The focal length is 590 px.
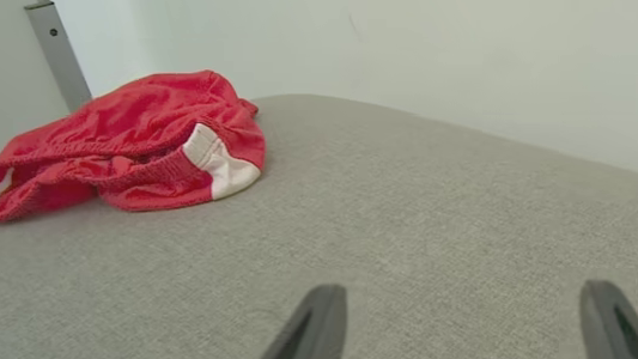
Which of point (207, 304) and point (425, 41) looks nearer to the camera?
point (207, 304)

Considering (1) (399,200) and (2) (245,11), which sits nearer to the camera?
(1) (399,200)

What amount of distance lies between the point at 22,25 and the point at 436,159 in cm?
90.7

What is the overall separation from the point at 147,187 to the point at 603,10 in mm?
406

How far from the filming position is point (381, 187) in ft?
1.255

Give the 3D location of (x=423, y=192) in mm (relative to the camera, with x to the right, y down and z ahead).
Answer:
(63, 6, 366)

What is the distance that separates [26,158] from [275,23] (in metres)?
0.479

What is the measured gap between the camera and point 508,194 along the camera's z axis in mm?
344

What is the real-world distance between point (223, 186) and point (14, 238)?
144mm

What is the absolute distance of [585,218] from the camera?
0.991 ft

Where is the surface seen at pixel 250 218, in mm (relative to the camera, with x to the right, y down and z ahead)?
(-40, 25, 382)

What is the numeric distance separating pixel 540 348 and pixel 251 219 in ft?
0.685

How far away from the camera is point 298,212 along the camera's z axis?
0.373 m

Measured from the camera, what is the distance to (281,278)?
0.312 m

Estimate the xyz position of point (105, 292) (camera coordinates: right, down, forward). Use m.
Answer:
(-0.112, 0.062, 0.348)

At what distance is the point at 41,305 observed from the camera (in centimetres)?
35.4

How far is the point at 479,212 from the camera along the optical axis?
12.95 inches

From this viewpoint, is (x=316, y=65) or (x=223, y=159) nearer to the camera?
(x=223, y=159)

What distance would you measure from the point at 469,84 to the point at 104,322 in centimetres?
47.1

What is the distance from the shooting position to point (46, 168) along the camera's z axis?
468 mm

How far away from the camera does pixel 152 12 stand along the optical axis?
44.47 inches

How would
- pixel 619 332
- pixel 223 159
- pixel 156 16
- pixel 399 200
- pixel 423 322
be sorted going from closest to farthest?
pixel 619 332
pixel 423 322
pixel 399 200
pixel 223 159
pixel 156 16

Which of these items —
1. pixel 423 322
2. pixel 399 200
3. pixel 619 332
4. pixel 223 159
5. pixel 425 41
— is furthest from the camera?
pixel 425 41
